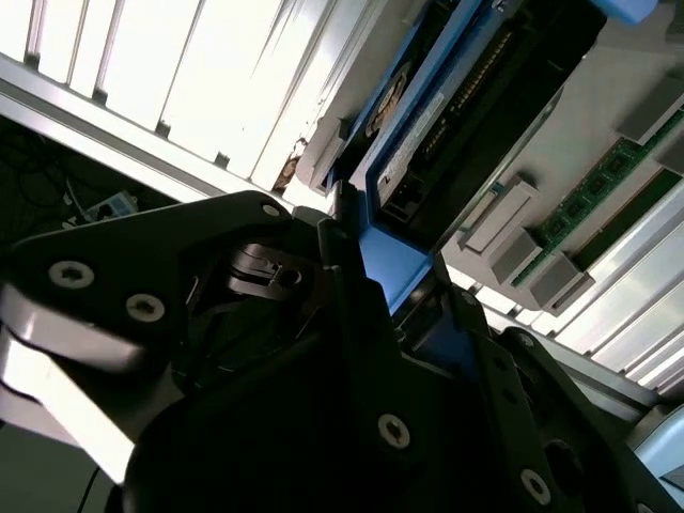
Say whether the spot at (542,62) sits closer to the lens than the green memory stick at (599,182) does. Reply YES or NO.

YES

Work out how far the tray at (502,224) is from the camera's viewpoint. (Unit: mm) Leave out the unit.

269

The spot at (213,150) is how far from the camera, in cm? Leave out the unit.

26.8

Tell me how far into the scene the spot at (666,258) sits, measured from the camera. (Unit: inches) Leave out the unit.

11.7

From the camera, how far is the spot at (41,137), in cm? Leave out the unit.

110.4

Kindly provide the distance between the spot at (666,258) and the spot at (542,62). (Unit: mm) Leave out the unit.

265

